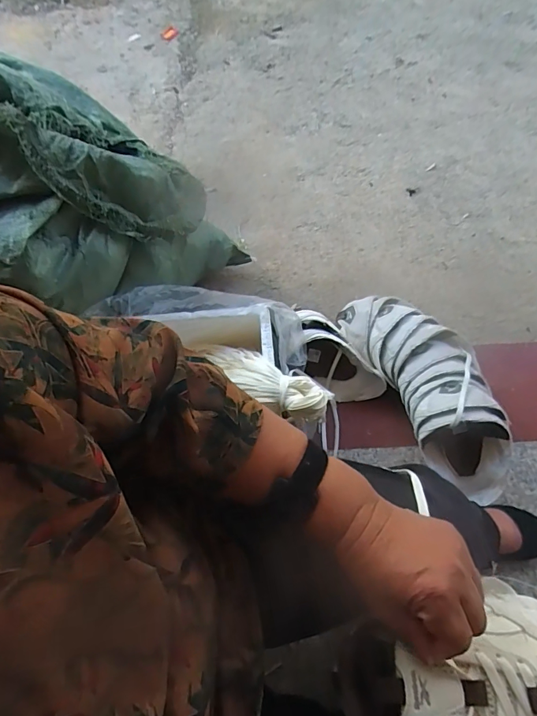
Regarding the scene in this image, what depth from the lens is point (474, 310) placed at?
1.006 metres

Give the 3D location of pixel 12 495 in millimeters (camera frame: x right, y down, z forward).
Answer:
(-114, 61, 186)

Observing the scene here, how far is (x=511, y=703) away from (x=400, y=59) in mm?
2075

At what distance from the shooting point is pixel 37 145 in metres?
0.675

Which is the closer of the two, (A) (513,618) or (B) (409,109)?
(A) (513,618)

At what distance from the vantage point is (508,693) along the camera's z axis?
30.2 centimetres

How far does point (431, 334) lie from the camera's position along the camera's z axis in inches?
32.02

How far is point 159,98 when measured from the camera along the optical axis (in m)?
1.689

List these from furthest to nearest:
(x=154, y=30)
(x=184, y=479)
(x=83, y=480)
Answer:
(x=154, y=30), (x=184, y=479), (x=83, y=480)

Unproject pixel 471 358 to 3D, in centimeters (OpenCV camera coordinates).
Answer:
(38.7, 0.1, 79.2)

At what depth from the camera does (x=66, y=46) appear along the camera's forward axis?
7.307 feet

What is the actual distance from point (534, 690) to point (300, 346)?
59.0 cm

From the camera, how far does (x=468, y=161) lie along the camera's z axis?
134.2cm

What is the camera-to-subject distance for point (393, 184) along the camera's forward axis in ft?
4.241

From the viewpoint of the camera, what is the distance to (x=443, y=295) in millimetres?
1039

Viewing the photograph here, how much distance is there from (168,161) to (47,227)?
1.030 feet

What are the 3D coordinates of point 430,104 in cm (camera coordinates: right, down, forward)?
(59.6, -93.1, 153.0)

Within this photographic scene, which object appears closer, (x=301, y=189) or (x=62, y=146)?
(x=62, y=146)

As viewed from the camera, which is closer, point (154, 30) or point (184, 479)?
point (184, 479)

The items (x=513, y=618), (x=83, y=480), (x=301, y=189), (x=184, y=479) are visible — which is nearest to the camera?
(x=83, y=480)

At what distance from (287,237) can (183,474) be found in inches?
38.05

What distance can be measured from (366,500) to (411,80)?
1843 mm

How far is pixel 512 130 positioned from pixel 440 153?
0.300 m
